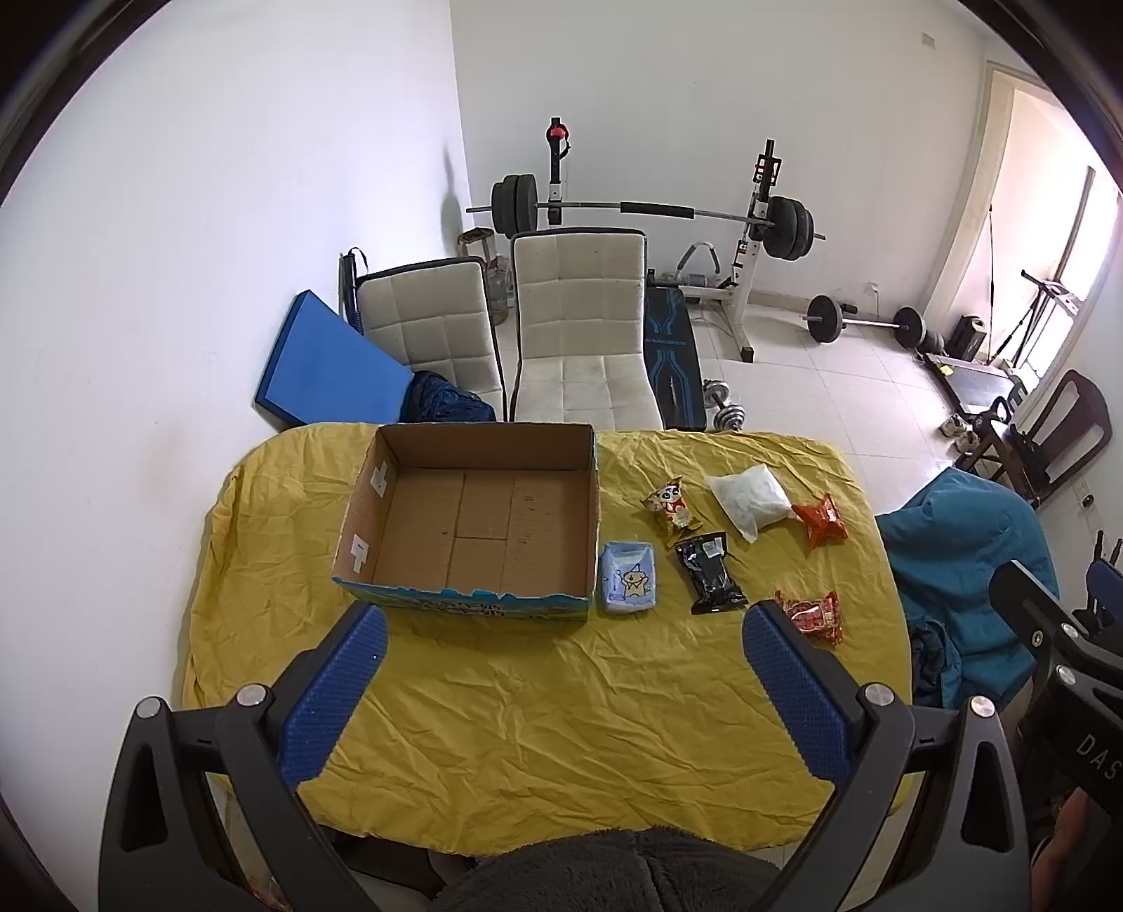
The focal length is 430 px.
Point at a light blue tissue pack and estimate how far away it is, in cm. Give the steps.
Pixel: (630, 579)
Edges: (627, 541), (627, 614)
Apparent size = 614 - 541 = 73 px
True size ≈ 10.3 cm
Depth = focal length * true size / apparent size = 430 * 10.3 / 73 = 60.7 cm
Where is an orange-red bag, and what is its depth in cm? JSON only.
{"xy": [822, 521], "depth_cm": 57.9}
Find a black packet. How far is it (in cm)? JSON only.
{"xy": [709, 572], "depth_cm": 58.5}
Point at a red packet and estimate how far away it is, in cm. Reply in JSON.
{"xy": [811, 614], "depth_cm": 51.6}
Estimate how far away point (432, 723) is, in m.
0.47
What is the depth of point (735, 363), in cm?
198.2
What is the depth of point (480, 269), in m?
1.00
